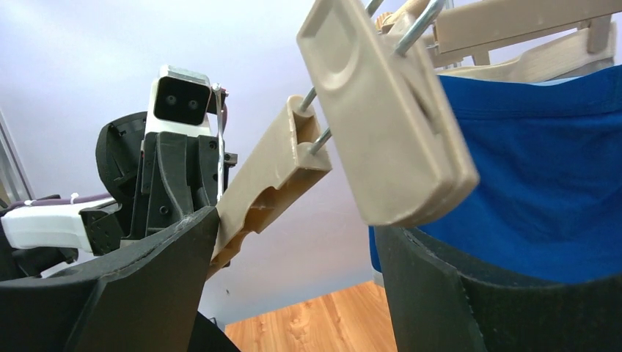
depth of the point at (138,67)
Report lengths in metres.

0.685m

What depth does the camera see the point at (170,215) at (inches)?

9.4in

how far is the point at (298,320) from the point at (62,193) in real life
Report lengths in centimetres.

60.4cm

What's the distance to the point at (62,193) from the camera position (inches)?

27.6in

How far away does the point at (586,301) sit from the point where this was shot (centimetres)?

4.0cm

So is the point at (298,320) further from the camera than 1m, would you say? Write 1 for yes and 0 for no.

0

